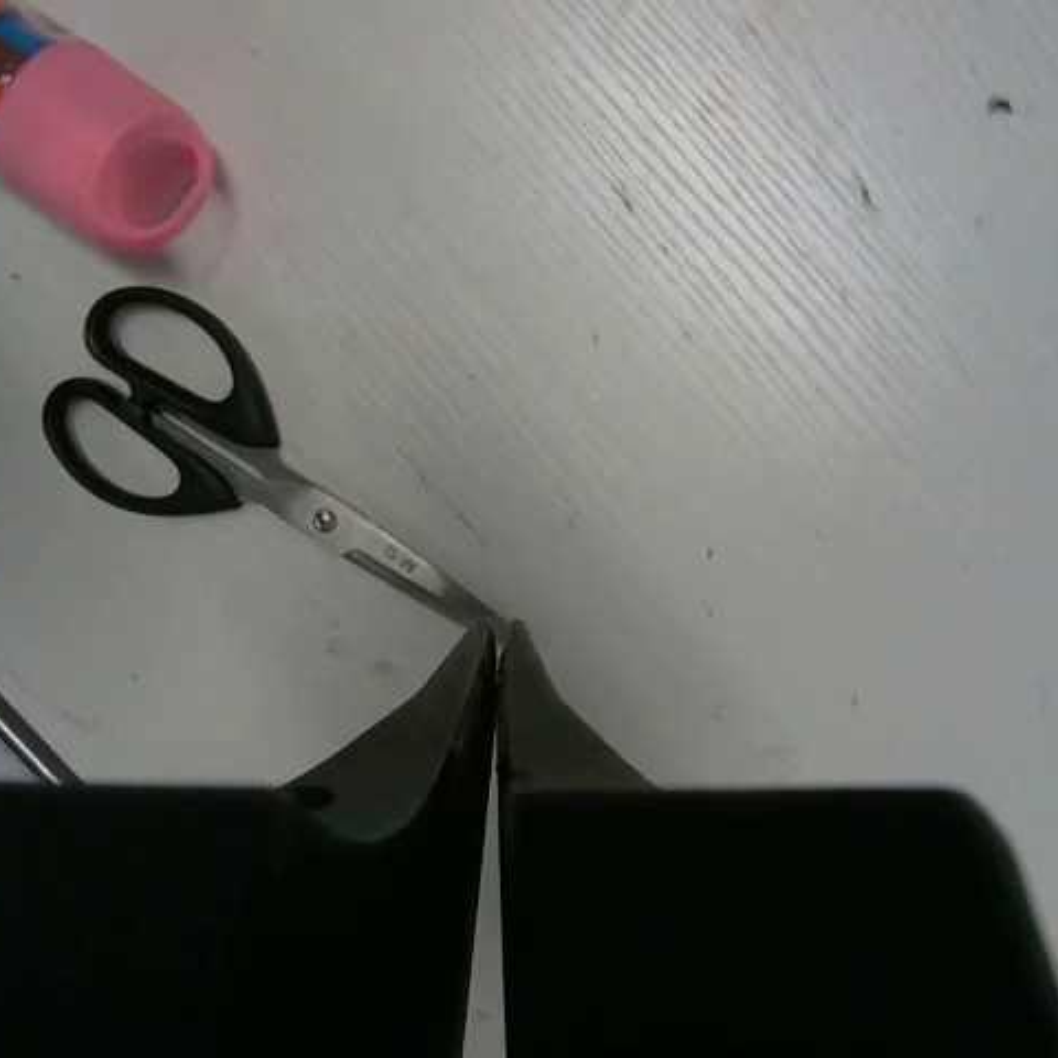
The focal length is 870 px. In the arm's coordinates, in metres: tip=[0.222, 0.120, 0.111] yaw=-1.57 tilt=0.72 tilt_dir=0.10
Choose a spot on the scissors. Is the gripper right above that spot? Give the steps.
Scissors: pixel (217, 441)
Going straight down, the gripper lands at: (545, 539)
Offset right in the picture ≈ -0.096 m
Offset up in the picture ≈ 0.027 m
Picture right, in the arm's axes = (cos(yaw), sin(yaw)) = (cos(-1.57), sin(-1.57)) = (0.001, -1.000)
Picture up, in the arm's axes = (-sin(yaw), cos(yaw)) = (1.000, 0.001)
Move = offset right × picture right + offset up × picture up = -0.096 × (0.001, -1.000) + 0.027 × (1.000, 0.001) = (0.027, 0.096) m
Target = tip + move = (0.222, 0.120) + (0.027, 0.096) = (0.249, 0.216) m
Length of the move = √(0.027² + 0.096²) = 0.100 m
Lined up (within 0.02 m)? 0.100 ≥ 0.02, so no
